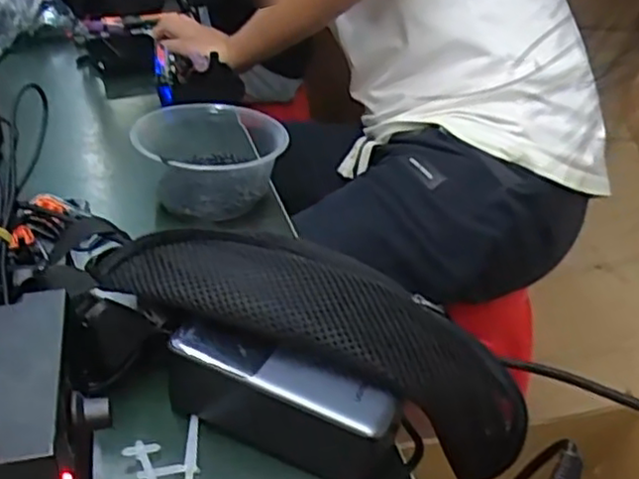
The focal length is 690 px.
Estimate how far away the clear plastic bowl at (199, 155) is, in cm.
61.2
